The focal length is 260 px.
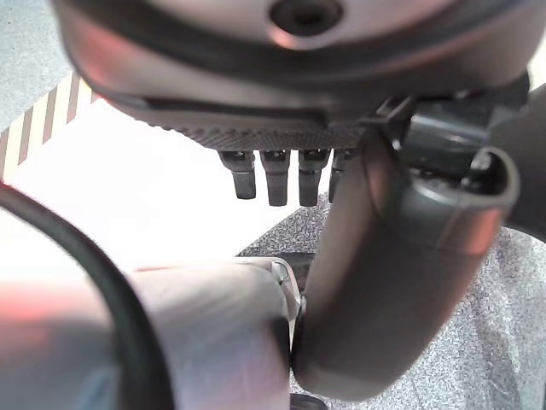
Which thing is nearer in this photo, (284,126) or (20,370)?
(20,370)

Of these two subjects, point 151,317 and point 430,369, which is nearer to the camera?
point 151,317

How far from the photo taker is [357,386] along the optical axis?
3.52 inches

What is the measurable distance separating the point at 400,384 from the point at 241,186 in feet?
1.700

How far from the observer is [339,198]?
2.81 inches

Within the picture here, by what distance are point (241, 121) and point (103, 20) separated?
0.031m

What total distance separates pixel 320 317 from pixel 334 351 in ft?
0.039

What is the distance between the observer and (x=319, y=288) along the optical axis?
8.0 cm

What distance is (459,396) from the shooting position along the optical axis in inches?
19.34

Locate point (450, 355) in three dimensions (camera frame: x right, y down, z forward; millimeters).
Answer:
(313, 264, 494)

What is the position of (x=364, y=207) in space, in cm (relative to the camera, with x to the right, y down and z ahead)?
(1.8, -0.2, 6.1)

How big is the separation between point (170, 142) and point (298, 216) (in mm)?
297

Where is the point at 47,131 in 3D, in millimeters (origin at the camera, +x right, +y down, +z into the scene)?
(-497, -178, 534)

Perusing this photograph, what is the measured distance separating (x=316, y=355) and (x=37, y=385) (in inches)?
2.87

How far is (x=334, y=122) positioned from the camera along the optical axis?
0.202 feet

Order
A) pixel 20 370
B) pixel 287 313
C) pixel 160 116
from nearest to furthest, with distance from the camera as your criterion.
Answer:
pixel 20 370 < pixel 160 116 < pixel 287 313

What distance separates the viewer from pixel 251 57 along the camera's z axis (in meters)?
0.049

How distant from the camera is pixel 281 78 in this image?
5.1 centimetres

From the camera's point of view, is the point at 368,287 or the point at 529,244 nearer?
the point at 368,287

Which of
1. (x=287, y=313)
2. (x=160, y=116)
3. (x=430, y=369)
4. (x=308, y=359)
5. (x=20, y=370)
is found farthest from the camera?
(x=430, y=369)

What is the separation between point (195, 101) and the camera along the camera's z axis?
5.9 centimetres

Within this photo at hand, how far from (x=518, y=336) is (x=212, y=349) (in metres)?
0.679

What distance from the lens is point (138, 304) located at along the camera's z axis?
64 millimetres
